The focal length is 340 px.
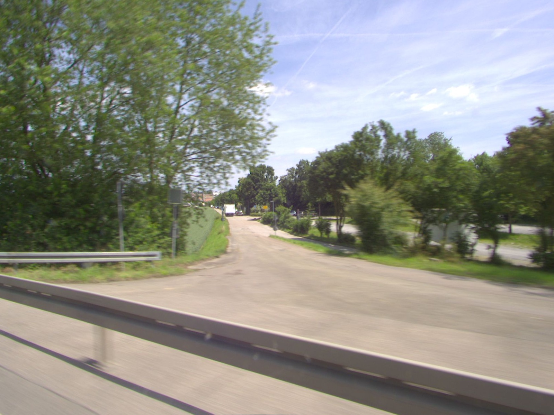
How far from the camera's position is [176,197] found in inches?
550

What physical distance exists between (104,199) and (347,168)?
70.3 feet

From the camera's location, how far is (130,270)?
37.2 ft

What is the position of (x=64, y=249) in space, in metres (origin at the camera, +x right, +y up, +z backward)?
(-7.67, -1.45, -11.83)

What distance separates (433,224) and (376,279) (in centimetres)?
1963

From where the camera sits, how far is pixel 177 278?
423 inches

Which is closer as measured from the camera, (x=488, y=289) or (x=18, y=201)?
(x=488, y=289)

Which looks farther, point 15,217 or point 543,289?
point 15,217

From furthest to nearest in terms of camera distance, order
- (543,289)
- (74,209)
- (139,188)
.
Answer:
(139,188)
(74,209)
(543,289)

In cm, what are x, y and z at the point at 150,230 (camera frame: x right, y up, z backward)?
(-543, -93, -1433)

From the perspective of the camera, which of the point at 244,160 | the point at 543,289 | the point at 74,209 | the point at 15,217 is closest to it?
the point at 543,289

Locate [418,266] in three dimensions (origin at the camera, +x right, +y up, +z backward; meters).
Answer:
(5.46, -2.21, -13.43)

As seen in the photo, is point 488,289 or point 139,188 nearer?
point 488,289

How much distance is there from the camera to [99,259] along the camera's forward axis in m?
10.8

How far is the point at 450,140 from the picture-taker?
74.4 m

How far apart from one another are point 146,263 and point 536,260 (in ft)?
72.4

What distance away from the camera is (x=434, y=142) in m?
75.8

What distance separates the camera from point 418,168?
2662 centimetres

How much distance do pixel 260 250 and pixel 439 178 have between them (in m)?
13.6

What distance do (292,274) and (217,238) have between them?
30.3 m

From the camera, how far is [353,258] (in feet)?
53.6

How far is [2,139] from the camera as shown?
997 centimetres

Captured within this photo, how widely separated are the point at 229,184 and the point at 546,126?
18916 mm
